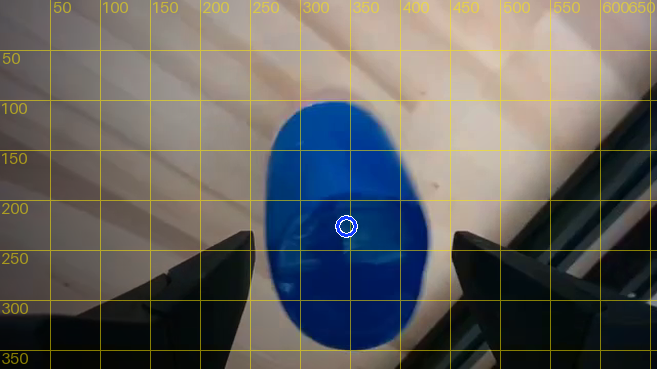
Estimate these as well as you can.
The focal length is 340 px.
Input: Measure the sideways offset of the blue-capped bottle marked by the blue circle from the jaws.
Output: Should be 0.6 cm left.
